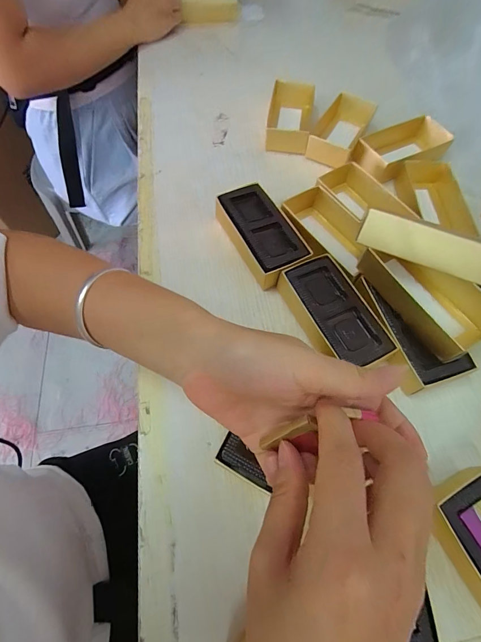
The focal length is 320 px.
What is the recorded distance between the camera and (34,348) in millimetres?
1076

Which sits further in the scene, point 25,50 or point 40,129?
point 40,129

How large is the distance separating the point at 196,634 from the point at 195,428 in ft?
0.43

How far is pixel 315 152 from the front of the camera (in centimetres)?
42.1

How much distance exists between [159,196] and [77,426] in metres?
0.83

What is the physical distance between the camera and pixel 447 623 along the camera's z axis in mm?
221

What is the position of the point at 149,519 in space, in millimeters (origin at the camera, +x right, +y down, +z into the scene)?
(-69, 150, 243)

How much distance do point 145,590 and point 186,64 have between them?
2.315 ft

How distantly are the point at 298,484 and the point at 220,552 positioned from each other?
128mm

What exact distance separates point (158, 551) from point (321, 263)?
27.6 centimetres

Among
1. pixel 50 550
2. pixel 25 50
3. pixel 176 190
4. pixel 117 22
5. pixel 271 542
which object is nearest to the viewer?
pixel 271 542

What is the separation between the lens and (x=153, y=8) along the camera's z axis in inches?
20.56

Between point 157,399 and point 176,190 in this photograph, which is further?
point 176,190

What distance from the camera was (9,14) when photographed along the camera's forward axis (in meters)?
0.41

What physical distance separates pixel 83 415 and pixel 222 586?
0.89 meters

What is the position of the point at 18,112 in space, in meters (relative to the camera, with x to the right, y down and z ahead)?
(-0.426, -0.399, 0.619)

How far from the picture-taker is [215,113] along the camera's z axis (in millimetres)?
467

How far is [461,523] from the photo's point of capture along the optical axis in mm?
221

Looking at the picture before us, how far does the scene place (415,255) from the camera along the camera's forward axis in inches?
11.01

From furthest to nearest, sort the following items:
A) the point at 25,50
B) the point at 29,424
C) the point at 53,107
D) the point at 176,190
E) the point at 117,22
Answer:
the point at 29,424
the point at 53,107
the point at 117,22
the point at 25,50
the point at 176,190

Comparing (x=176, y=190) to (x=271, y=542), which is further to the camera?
(x=176, y=190)

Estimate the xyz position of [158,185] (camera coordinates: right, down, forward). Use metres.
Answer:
(-0.103, -0.170, 0.406)

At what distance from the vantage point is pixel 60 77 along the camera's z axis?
0.48m
